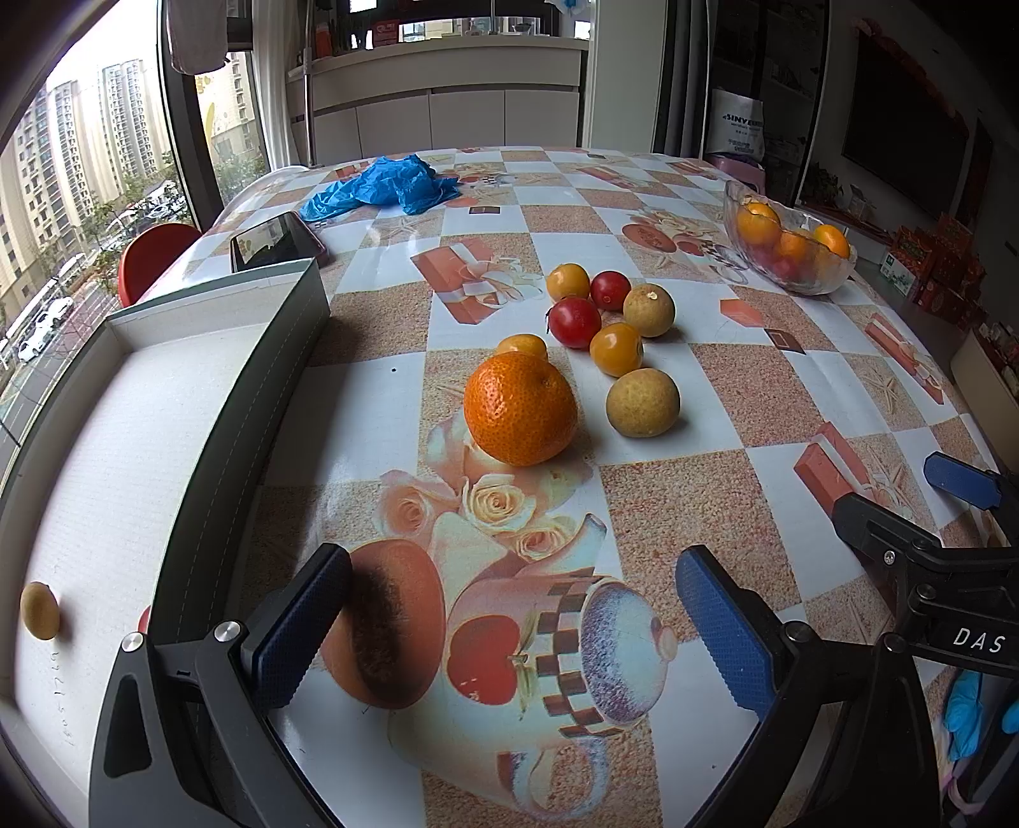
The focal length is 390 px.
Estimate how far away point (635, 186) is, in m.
0.36
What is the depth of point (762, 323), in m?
0.20
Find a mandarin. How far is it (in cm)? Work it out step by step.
Position in the image: (518, 400)
Opposite edges: (493, 356), (545, 460)
Size in pixels = √((545 − 493)² + (460 − 356)²) = 116 px
Actual size ≈ 3.6 cm
Depth = focal length × actual size / size in pixels = 390 × 3.6 / 116 = 12.1 cm
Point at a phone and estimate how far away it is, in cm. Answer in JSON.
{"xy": [285, 237], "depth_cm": 26.1}
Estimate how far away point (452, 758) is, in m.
0.08
